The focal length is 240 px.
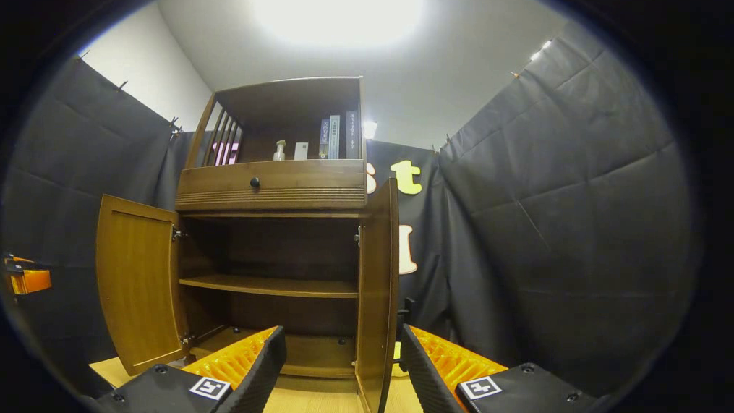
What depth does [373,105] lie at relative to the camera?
176.2 cm

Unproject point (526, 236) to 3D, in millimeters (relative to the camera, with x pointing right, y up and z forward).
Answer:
(585, -104, 699)

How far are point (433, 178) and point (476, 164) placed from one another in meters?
0.48

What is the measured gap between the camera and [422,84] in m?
1.66

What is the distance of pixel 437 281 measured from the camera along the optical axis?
1.29m

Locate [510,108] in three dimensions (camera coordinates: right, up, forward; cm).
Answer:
(63.2, 50.3, 78.6)

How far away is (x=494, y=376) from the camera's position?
0.07 m

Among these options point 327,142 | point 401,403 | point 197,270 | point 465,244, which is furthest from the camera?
point 465,244

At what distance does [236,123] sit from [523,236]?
1.24 meters

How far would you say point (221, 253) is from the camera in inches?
27.75

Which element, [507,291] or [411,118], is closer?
[507,291]

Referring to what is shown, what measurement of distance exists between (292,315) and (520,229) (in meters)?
0.95

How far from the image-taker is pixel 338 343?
0.68 meters

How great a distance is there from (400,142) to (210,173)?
1.41 meters

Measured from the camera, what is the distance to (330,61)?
4.944 ft

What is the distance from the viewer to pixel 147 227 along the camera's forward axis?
1.211 ft

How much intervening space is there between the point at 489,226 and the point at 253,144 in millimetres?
1106

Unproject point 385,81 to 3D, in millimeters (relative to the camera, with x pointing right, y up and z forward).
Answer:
(177, 1194, 1686)

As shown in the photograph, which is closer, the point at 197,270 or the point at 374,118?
the point at 197,270

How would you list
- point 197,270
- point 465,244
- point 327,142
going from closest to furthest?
1. point 197,270
2. point 327,142
3. point 465,244

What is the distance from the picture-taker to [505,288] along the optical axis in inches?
31.27

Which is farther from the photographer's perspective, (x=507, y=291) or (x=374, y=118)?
(x=374, y=118)

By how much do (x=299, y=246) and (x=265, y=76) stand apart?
181.1cm
